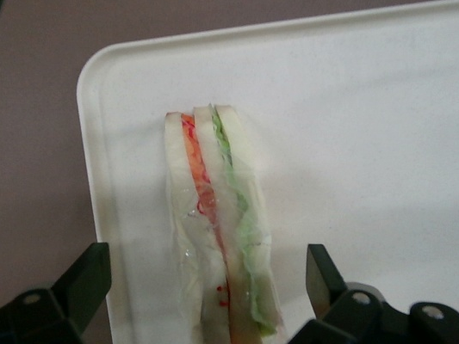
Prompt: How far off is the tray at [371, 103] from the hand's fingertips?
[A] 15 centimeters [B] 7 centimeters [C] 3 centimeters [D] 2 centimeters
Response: [A]

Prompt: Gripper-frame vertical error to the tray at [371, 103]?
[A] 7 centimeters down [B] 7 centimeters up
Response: [B]

